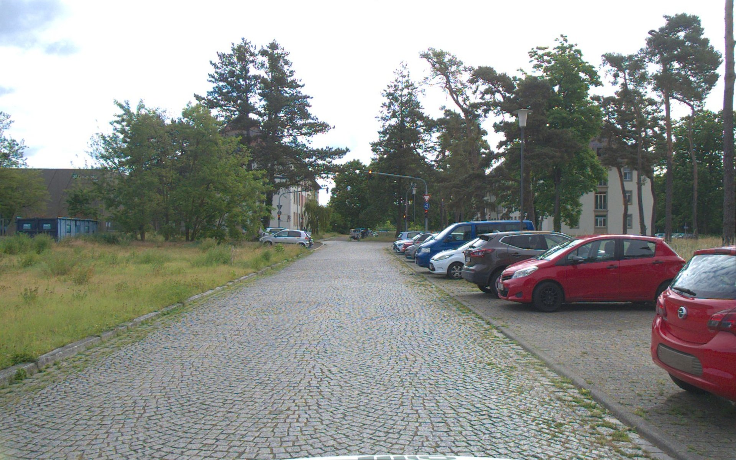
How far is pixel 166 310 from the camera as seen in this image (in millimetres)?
11923

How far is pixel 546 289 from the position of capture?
1242cm

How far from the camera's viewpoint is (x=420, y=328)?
9855 millimetres

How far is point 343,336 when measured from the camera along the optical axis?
9.03 m

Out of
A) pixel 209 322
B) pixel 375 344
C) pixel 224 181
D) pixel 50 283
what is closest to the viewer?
pixel 375 344

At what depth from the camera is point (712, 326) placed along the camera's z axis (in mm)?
5277

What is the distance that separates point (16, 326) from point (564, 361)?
780 centimetres

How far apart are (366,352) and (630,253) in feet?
27.5

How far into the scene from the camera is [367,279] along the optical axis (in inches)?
798

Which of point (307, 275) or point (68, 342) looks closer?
point (68, 342)

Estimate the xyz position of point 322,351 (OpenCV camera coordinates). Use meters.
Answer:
(-0.65, 1.51, 7.83)

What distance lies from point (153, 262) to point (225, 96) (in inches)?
1702

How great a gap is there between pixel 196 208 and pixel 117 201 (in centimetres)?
533

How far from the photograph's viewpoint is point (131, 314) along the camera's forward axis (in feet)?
34.9

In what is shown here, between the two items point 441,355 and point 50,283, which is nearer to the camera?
point 441,355

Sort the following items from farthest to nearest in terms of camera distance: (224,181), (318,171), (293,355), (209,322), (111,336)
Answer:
(318,171)
(224,181)
(209,322)
(111,336)
(293,355)

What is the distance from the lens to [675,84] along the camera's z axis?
156 ft

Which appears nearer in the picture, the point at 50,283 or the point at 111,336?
the point at 111,336

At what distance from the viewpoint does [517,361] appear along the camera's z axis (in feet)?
25.6

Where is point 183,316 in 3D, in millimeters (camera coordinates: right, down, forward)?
(-3557, 1607, 11582)

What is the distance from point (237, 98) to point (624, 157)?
48.2 m

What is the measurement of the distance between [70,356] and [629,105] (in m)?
76.3

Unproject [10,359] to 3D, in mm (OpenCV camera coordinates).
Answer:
(-4073, 1424, 6942)
